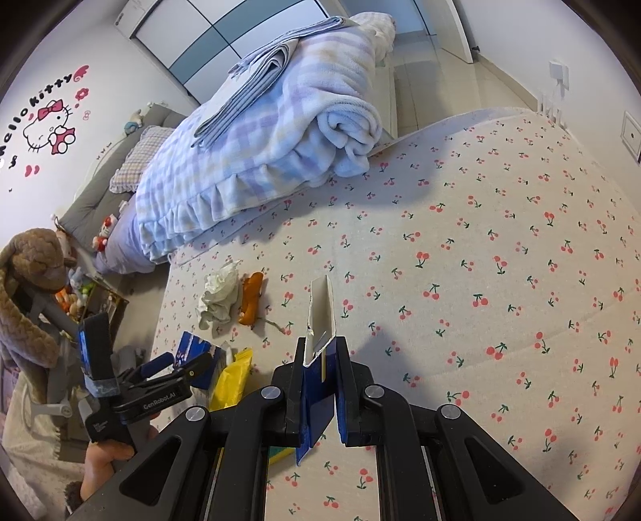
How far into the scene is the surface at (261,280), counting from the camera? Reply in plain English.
The camera is 0.304 m from the surface at (261,280).
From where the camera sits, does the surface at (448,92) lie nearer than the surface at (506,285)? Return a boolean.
false
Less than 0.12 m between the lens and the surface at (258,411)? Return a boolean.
true
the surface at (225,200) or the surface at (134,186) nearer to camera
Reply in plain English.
The closer one is the surface at (225,200).
